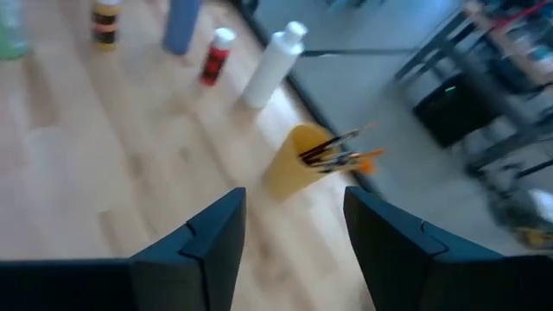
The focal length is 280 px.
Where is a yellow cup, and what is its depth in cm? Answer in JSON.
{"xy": [289, 175], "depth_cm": 38.1}
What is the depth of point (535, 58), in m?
2.122
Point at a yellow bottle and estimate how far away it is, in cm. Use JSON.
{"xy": [110, 14], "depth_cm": 39.4}
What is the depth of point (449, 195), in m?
2.193
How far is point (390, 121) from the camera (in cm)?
237.4
